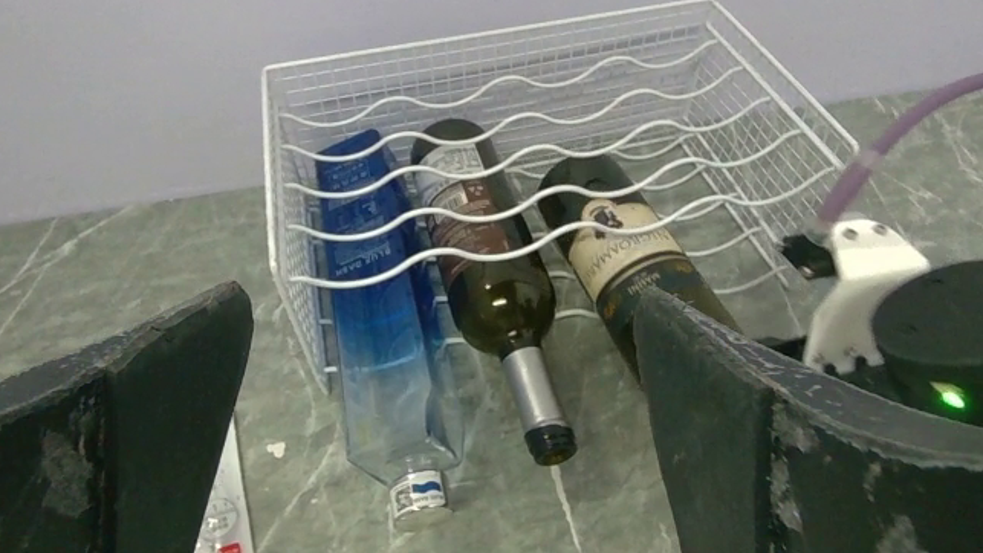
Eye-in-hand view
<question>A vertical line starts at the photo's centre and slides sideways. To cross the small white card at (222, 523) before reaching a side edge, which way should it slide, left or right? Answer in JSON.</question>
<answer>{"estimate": "left"}</answer>
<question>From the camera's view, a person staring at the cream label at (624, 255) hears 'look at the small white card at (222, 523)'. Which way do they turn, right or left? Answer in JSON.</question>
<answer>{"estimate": "left"}</answer>
